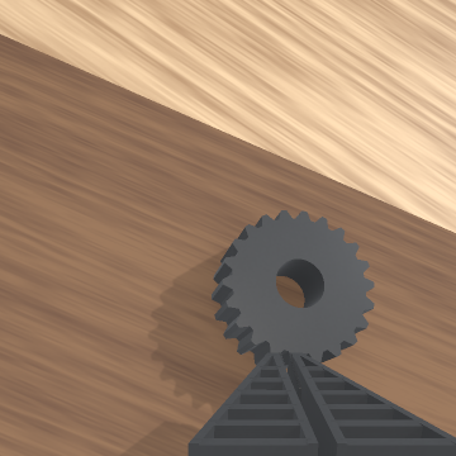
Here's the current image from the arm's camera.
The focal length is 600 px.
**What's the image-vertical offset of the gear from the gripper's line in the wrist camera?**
up: 0.7 in

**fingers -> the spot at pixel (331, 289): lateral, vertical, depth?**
right: 0.5 in; up: 0.7 in; forward: 0.6 in

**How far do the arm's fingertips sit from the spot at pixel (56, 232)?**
roughly 2.8 in

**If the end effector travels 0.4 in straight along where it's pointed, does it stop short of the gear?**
yes

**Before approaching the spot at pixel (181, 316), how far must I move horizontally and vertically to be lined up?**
left: 1.0 in; up: 0.3 in

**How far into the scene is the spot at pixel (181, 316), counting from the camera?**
roughly 6.3 in

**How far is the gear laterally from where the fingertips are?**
right: 0.4 in

